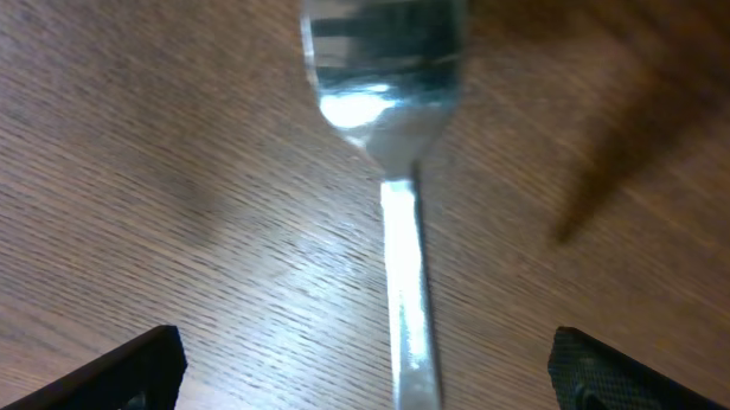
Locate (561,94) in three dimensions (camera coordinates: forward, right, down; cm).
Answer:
(8.4, 4.3, -2.4)

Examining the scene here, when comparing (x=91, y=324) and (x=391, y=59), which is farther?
(x=91, y=324)

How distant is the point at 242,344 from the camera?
5.06 inches

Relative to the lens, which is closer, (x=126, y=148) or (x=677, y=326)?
(x=126, y=148)

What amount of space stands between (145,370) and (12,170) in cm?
6.3

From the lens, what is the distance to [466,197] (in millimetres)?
98

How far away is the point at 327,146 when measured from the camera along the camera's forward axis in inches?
3.60

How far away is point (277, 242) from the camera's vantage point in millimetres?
106

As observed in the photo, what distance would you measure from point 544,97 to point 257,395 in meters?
0.138

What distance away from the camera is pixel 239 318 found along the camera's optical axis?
0.401 ft

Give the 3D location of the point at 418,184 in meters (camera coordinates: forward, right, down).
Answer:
(0.097, 0.014, -0.005)

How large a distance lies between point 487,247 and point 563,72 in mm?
47

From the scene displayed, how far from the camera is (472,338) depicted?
0.413 ft

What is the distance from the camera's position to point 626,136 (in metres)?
0.089

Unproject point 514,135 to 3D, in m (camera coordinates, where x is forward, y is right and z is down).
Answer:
(0.089, 0.035, -0.016)

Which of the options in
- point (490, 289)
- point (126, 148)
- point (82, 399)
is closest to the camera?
point (82, 399)

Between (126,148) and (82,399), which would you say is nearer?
(82,399)

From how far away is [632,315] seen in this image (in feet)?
0.393

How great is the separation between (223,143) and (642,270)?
12.0 cm

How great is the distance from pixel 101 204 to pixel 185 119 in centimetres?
3.6

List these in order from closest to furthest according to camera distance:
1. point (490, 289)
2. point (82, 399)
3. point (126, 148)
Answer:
point (82, 399) < point (126, 148) < point (490, 289)

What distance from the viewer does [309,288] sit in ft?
0.378

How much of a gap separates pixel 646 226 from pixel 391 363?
3.46 inches
